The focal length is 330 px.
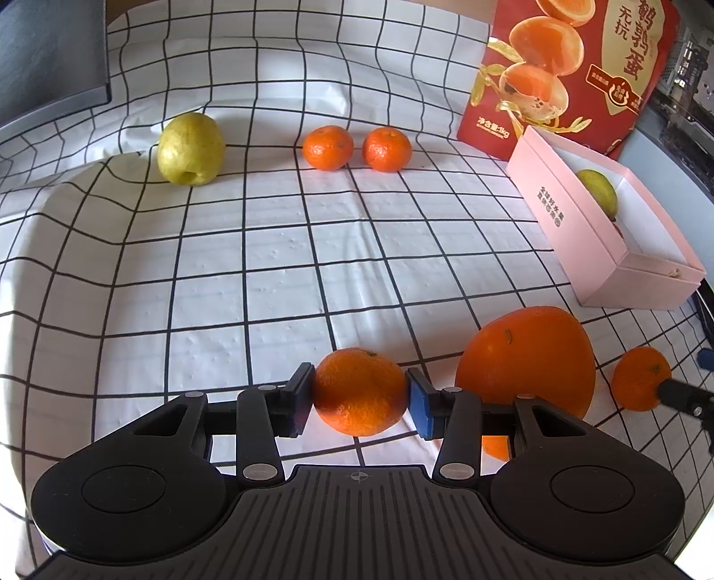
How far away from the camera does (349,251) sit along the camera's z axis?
22.7cm

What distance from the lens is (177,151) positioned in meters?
0.209

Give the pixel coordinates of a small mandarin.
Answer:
(641, 379)

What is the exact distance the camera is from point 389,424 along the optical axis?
12.9cm

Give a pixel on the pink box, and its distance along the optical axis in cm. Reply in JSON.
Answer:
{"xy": [567, 210], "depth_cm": 24.9}

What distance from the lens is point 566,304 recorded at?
0.232 metres

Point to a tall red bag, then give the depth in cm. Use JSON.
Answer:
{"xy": [571, 67], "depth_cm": 25.0}

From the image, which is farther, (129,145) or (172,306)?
(129,145)

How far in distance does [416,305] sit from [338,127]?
17.2 cm

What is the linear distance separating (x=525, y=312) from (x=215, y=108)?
0.299 meters

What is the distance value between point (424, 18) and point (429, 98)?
0.343 feet

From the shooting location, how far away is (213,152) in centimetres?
22.8

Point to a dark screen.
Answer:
(49, 58)

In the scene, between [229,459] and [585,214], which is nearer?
[229,459]

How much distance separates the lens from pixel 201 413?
79 millimetres

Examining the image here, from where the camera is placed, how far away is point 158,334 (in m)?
0.167

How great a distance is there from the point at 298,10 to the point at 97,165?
0.254 metres

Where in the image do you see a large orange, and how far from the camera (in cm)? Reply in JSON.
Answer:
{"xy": [527, 357], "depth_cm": 12.6}

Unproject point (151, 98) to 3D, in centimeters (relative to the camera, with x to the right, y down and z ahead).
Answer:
(-20.3, -19.4, 24.2)

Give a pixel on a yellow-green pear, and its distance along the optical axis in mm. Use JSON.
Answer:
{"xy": [191, 148], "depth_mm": 213}

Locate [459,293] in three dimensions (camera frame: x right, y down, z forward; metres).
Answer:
(0.069, -0.001, 0.220)

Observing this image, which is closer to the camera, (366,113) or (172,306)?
(172,306)

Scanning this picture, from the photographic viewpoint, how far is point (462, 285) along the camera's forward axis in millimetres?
225
